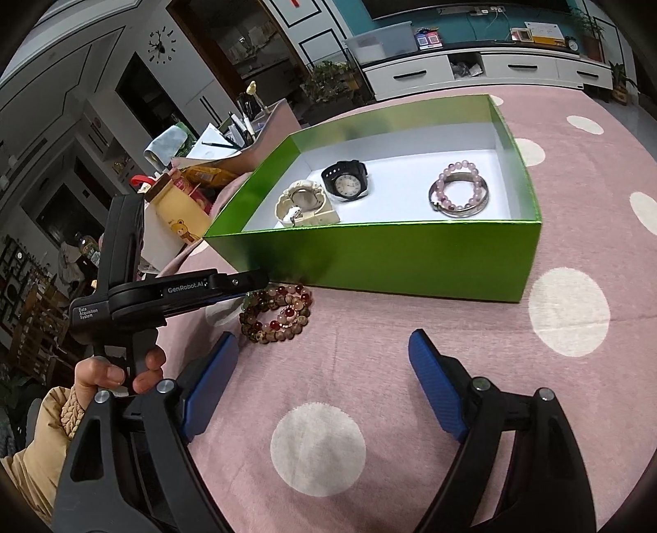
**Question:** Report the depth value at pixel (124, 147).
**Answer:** 94.8 inches

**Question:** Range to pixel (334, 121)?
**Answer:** 11.3 inches

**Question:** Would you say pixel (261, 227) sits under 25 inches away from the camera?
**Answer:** Yes

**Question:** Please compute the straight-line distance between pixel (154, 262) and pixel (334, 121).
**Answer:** 16.1 inches

